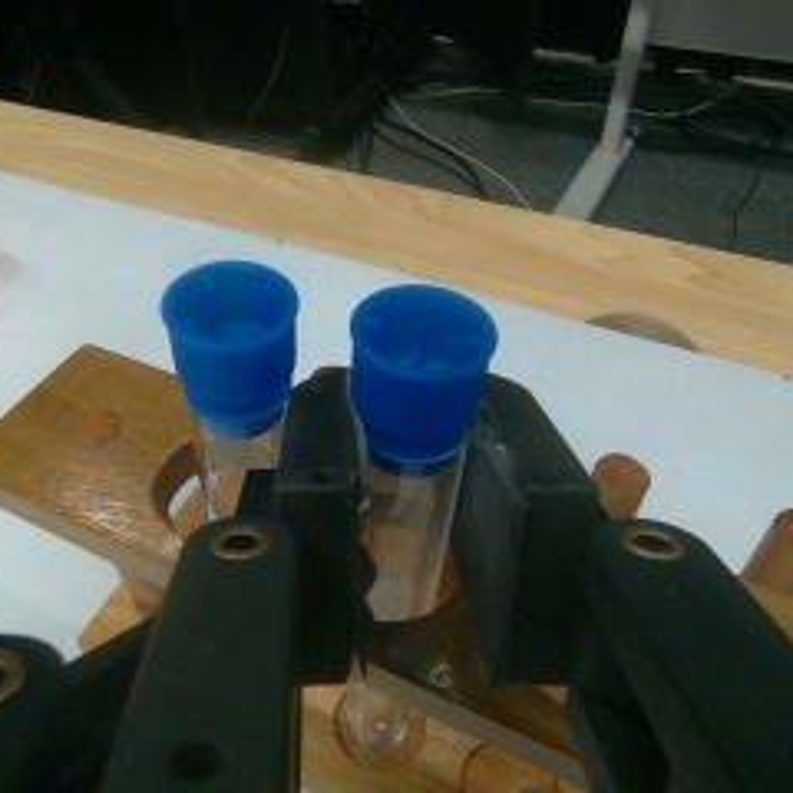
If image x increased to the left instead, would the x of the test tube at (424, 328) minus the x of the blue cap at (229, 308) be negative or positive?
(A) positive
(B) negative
(B)
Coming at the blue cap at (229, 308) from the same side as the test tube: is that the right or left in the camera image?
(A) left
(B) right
(B)
